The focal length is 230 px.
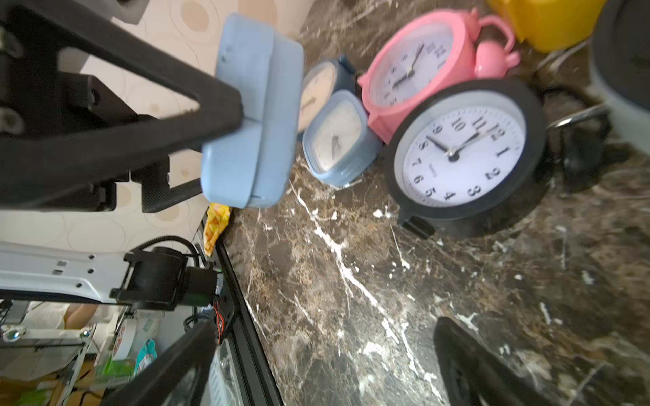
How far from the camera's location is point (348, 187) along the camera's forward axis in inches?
11.08

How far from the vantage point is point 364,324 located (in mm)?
209

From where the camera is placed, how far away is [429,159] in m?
0.187

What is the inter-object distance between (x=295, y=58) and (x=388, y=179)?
116 mm

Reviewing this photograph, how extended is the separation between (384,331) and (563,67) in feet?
0.755

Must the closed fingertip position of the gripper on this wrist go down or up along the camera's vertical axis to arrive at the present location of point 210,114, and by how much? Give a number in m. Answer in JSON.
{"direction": "up", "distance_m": 0.082}

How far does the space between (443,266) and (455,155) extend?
0.263ft

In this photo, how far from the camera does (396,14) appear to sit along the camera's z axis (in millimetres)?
327

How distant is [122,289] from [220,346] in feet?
0.534

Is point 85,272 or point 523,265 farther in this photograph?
point 85,272

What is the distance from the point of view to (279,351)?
0.276m

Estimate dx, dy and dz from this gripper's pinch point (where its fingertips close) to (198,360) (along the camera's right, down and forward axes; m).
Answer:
(-0.047, 0.004, -0.012)

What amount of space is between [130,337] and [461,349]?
82.5 cm

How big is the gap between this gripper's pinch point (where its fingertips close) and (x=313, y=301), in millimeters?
177

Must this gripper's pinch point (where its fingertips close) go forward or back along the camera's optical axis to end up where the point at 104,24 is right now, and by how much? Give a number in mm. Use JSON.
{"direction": "back", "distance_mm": 22}

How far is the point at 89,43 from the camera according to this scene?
0.073m

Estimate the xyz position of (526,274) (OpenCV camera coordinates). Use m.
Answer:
(0.127, 0.043, 0.143)

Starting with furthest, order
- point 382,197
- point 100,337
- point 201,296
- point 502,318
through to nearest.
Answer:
point 100,337
point 201,296
point 382,197
point 502,318

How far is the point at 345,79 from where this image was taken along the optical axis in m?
0.316

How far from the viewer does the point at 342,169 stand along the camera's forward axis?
0.256 metres

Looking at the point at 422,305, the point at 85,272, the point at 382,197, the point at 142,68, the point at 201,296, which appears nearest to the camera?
the point at 142,68

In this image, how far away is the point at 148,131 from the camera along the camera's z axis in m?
0.078

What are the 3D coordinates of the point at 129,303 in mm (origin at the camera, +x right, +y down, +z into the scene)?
(-290, 143, 339)

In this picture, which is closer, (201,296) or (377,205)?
(377,205)

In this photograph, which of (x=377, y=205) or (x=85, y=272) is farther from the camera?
(x=85, y=272)

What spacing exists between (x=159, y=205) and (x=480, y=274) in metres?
0.237

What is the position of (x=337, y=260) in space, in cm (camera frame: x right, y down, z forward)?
(1.5, 6.2, 25.7)
